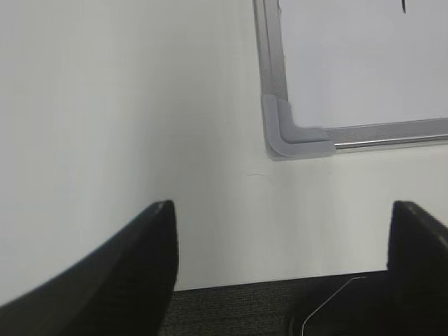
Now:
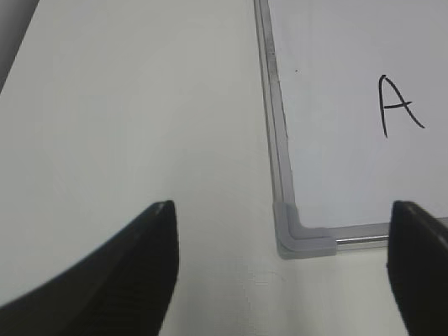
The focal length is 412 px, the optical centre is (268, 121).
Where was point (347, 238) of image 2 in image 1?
[347, 142]
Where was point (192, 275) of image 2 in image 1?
[169, 179]
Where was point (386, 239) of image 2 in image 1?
[390, 142]
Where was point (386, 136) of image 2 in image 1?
[403, 10]
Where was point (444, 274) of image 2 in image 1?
on the gripper
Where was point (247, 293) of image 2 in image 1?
[232, 200]
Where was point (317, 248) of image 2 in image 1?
[311, 152]
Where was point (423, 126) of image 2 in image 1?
out of view
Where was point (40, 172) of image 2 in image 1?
out of view
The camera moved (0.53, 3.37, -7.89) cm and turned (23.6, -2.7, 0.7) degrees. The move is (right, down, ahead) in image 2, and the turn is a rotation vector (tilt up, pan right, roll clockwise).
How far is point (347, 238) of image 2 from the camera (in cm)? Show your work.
Same point in image 1: (347, 142)
Lens distortion: small
Without the rotation = (347, 142) rotated by (-23.6, 2.7, -0.7) degrees = (379, 327)
Disparity in y = 327 - 238 = 89 px
Pixels from centre = 327 - 121 = 206 px
Depth = (focal length * move down - pixels from centre * move ahead) / disparity = (412 * 3.37 - 206 * (-7.89)) / 89 = (1388.44 - (-1625.34)) / 89 = 3013.78 / 89 = 33.9 cm
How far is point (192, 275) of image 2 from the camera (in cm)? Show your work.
Same point in image 1: (169, 179)
Lens distortion: small
Without the rotation = (169, 179) rotated by (-23.6, 2.7, -0.7) degrees = (177, 374)
Disparity in y = 374 - 275 = 99 px
Pixels from centre = 374 - 121 = 253 px
Depth = (focal length * move down - pixels from centre * move ahead) / disparity = (412 * 3.37 - 253 * (-7.89)) / 99 = (1388.44 - (-1996.17)) / 99 = 3384.61 / 99 = 34.2 cm
